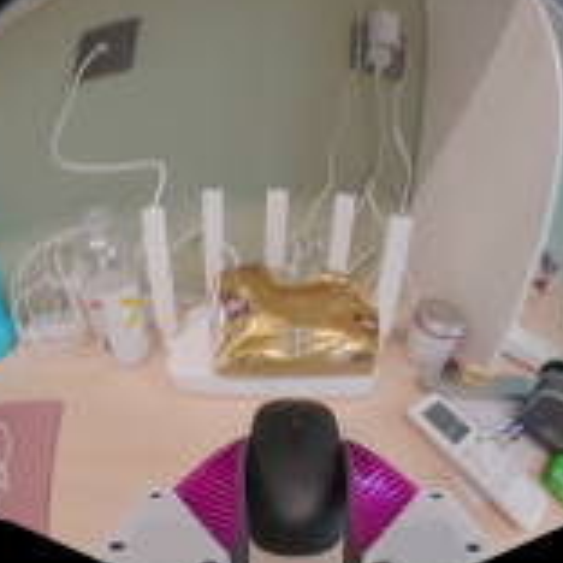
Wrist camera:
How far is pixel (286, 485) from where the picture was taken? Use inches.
4.2
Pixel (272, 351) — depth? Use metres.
0.287
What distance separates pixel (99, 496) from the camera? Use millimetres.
192
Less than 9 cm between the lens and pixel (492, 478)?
no
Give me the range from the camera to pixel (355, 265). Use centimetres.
50.6
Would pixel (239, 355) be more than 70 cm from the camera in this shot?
no
